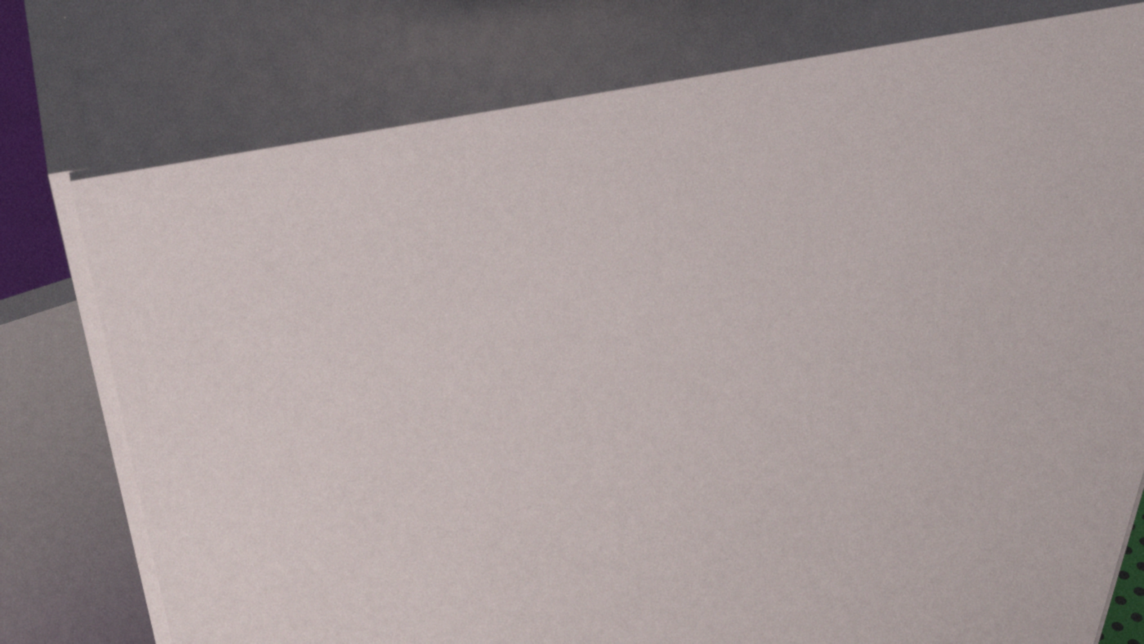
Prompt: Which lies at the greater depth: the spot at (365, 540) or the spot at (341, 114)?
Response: The spot at (365, 540) is further.

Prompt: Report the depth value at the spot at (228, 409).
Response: Maybe 54 centimetres.

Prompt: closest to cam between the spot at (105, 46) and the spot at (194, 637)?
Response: It's the spot at (105, 46).

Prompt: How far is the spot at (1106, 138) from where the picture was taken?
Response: Close to 56 centimetres.

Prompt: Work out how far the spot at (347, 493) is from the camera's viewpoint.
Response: The spot at (347, 493) sits about 57 centimetres away.

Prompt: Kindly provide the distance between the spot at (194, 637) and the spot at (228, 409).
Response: Around 9 centimetres, point to point.

